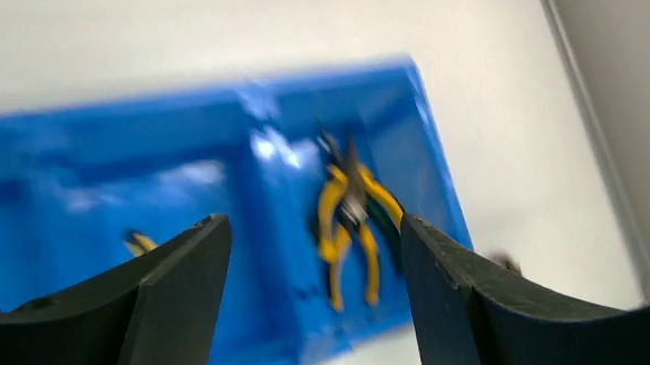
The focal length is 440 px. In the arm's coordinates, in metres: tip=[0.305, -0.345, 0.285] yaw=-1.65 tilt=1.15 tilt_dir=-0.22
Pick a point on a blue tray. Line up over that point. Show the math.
Blue tray: at (62, 179)
Spot straight below the gripper: (234, 258)
Offset right in the image: about -0.143 m
Offset up in the image: about 0.060 m
Image right, in the arm's axes = (cos(yaw), sin(yaw)) = (cos(-1.65), sin(-1.65)) = (-0.079, -0.997)
Image up, in the arm's axes = (-sin(yaw), cos(yaw)) = (0.997, -0.079)
Move = offset right * image right + offset up * image up = -0.143 * (-0.079, -0.997) + 0.060 * (0.997, -0.079) = (0.071, 0.138) m
New position = tip + move = (0.305, -0.345) + (0.071, 0.138) = (0.376, -0.207) m
Length of the move = sqrt(0.071^2 + 0.138^2) = 0.155 m
Lined up before the move (within 0.02 m)? 0.155 >= 0.02, so no
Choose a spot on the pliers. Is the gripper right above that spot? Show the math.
Pliers: at (352, 196)
Spot straight below the gripper: (234, 258)
Offset right in the image: about 0.105 m
Offset up in the image: about 0.057 m
Image right, in the arm's axes = (cos(yaw), sin(yaw)) = (cos(-1.65), sin(-1.65)) = (-0.079, -0.997)
Image up, in the arm's axes = (-sin(yaw), cos(yaw)) = (0.997, -0.079)
Move = offset right * image right + offset up * image up = 0.105 * (-0.079, -0.997) + 0.057 * (0.997, -0.079) = (0.049, -0.109) m
New position = tip + move = (0.305, -0.345) + (0.049, -0.109) = (0.354, -0.454) m
Length of the move = sqrt(0.049^2 + (-0.109)^2) = 0.120 m
Lined up (within 0.02 m)? 0.120 >= 0.02, so no
